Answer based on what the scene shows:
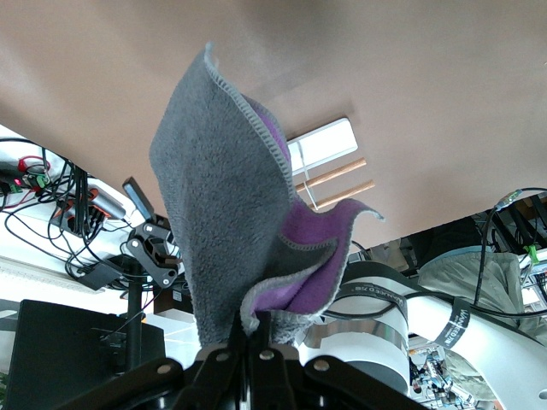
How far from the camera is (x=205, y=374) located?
0.342 ft

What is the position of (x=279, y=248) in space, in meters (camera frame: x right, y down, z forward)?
(0.002, 0.022, 0.173)

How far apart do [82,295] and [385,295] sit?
3.410 ft

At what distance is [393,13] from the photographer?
47.0 cm

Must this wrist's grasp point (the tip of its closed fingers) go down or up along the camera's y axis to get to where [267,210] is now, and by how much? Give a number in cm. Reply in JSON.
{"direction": "up", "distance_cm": 5.8}

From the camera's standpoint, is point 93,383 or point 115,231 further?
point 93,383

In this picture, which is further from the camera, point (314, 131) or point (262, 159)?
point (314, 131)

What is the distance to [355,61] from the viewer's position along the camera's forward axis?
52.7 centimetres

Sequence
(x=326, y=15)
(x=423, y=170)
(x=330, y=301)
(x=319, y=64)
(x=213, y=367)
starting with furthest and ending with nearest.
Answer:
(x=423, y=170), (x=319, y=64), (x=326, y=15), (x=330, y=301), (x=213, y=367)

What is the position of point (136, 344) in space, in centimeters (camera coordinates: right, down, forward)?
(-43.5, 43.3, 102.6)

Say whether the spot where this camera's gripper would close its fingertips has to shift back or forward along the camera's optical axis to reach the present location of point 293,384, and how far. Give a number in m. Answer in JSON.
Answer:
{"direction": "back", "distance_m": 0.058}

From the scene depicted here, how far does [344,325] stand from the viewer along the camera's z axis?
13.12 inches

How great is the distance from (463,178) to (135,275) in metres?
0.975

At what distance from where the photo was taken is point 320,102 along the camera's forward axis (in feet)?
1.928

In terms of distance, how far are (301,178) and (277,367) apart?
0.658 metres

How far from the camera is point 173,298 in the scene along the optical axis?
1183 mm

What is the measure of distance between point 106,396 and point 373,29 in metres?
0.541

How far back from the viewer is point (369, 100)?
1.984 feet

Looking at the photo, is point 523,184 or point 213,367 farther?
point 523,184

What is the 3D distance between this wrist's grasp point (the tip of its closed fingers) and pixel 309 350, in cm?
18.6

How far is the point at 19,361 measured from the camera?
79.4 cm

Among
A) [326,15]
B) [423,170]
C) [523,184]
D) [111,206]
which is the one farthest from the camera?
[523,184]

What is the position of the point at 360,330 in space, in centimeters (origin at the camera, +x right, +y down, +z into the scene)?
(8.4, 12.3, 32.6)

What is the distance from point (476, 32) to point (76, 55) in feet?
1.961

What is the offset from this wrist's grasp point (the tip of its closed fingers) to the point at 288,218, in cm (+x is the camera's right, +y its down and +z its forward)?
(1.8, -5.3, 1.6)

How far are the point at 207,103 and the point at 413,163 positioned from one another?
2.422ft

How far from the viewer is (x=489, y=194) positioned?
1020mm
